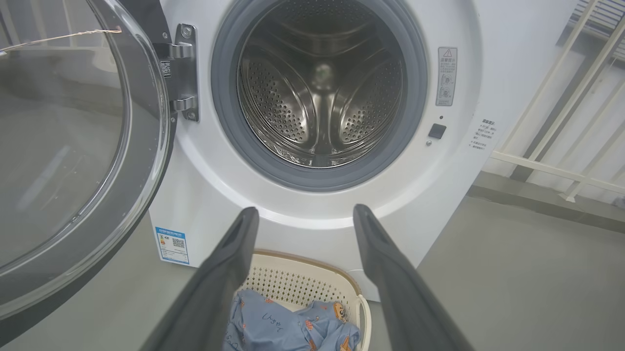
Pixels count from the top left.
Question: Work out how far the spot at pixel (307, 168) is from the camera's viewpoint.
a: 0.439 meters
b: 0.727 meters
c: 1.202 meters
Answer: a

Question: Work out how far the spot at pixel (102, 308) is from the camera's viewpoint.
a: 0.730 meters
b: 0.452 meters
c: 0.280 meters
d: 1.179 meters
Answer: b

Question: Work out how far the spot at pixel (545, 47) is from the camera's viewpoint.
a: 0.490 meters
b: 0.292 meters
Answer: b

